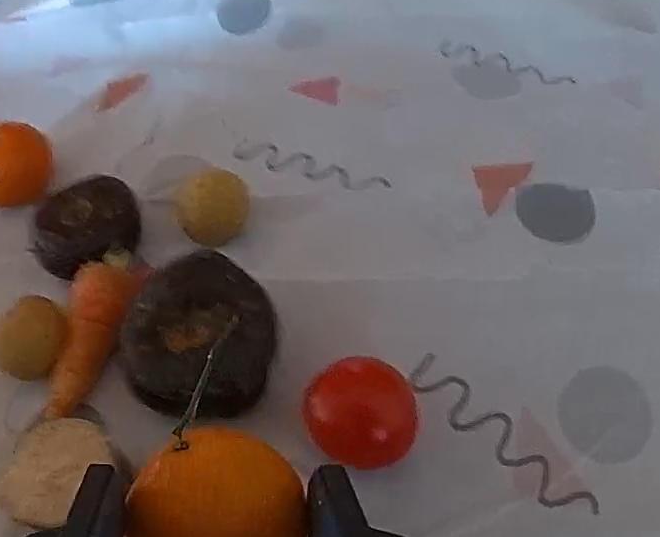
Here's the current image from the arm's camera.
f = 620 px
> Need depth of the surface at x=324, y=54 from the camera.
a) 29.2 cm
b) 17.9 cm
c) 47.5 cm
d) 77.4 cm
a
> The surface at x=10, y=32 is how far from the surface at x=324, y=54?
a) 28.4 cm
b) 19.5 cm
b
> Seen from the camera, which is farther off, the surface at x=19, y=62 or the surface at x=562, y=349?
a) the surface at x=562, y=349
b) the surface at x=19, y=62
b
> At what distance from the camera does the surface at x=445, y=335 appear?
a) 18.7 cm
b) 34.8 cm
a
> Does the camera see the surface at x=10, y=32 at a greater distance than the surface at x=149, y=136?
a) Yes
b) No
a
